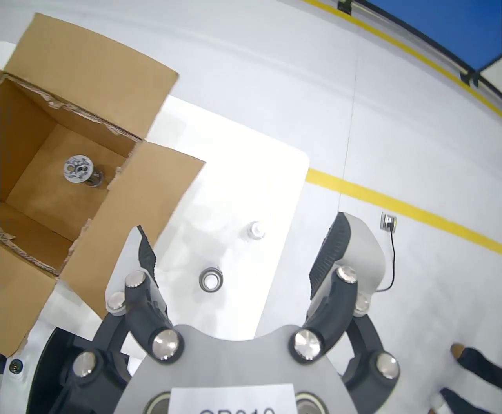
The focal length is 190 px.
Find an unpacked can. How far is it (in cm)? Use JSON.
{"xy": [211, 278], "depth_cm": 42.2}
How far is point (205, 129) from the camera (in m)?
0.482
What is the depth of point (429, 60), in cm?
157.1
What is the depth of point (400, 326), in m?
1.056
